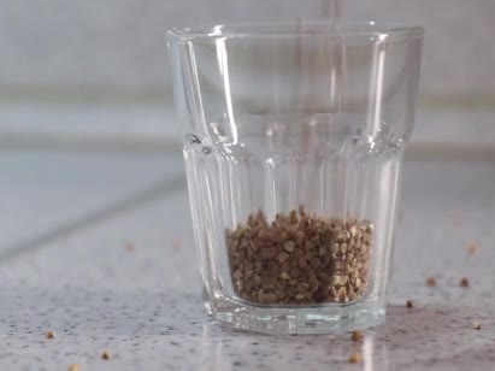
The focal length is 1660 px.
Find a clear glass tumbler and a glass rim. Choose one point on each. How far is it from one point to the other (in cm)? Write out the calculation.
Clear glass tumbler: at (295, 166), depth ≈ 53.2 cm
Glass rim: at (298, 30), depth ≈ 52.7 cm
Gap across the image ≈ 4.3 cm
Depth gap = 53.2 - 52.7 = 0.5 cm
Straight-line distance = √(gap across the image² + depth gap²) = √(4.3² + 0.5²) = 4.3 cm
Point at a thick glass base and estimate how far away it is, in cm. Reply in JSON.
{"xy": [299, 317], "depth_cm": 51.8}
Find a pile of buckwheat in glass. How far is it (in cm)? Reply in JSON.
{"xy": [299, 258], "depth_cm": 51.4}
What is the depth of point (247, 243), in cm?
52.2
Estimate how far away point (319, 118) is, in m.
0.527
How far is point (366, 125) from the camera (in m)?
0.527
